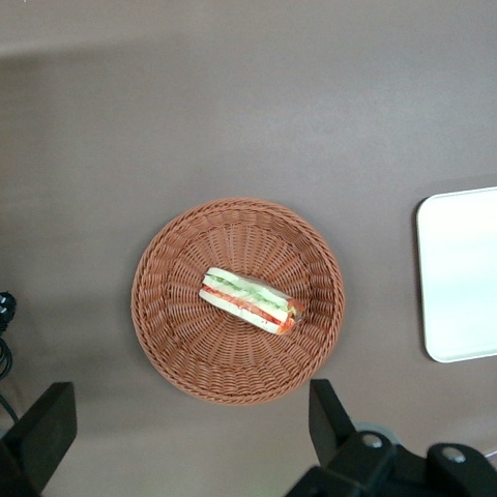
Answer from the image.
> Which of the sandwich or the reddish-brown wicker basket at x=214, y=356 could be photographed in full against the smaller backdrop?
the sandwich
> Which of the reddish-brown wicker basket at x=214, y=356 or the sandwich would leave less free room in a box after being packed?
the reddish-brown wicker basket
